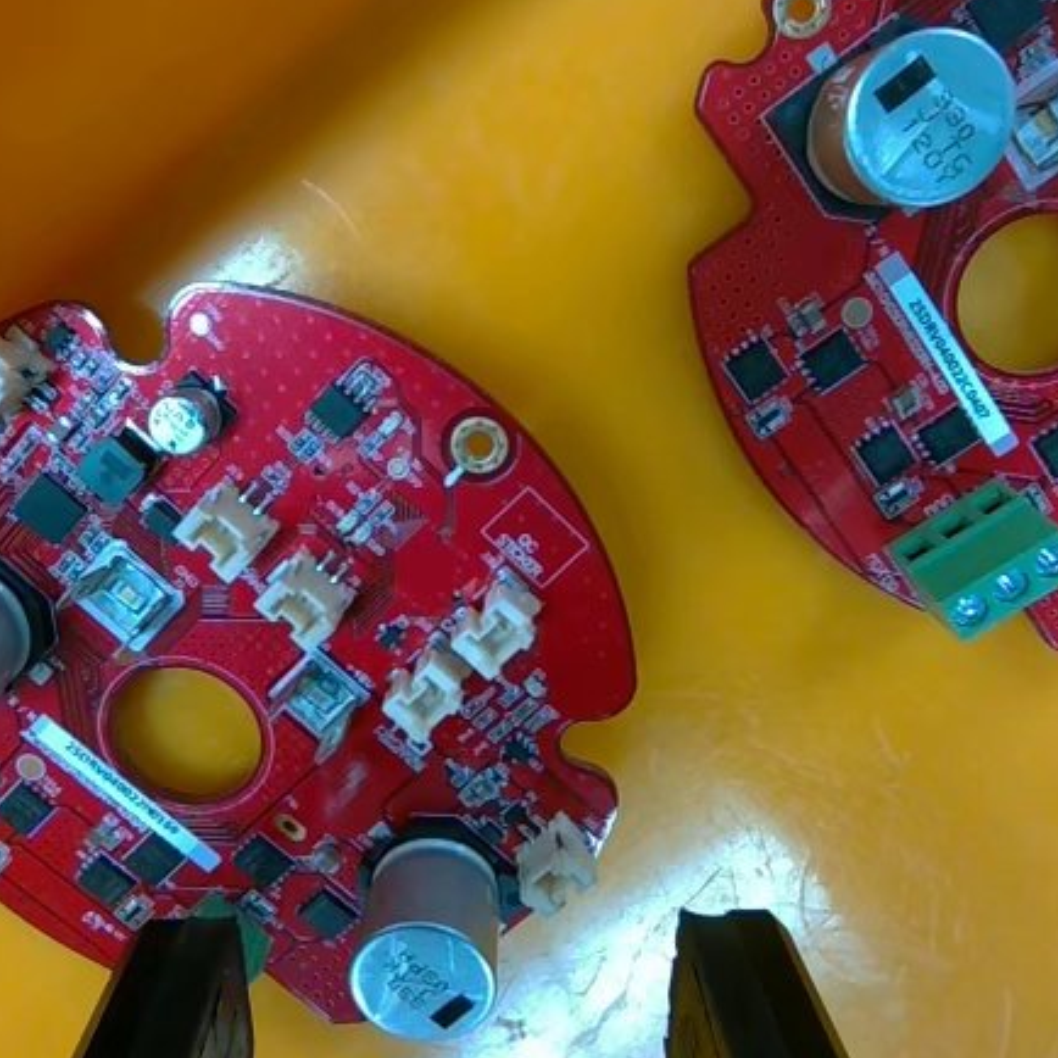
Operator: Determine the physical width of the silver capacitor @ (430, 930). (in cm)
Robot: approximately 1.5 centimetres
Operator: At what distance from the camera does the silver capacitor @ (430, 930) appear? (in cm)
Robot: approximately 10.1 centimetres
